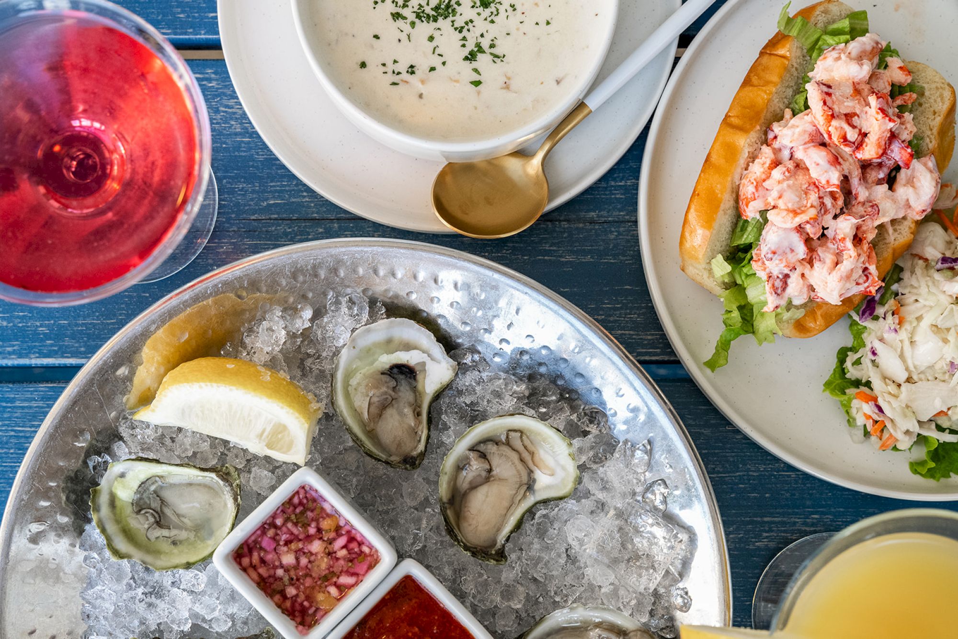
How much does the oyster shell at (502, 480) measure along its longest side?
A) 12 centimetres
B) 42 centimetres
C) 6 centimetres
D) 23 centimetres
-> C) 6 centimetres
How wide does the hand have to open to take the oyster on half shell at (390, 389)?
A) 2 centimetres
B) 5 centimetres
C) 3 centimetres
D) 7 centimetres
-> B) 5 centimetres
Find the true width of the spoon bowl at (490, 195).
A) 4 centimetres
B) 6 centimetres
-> A) 4 centimetres
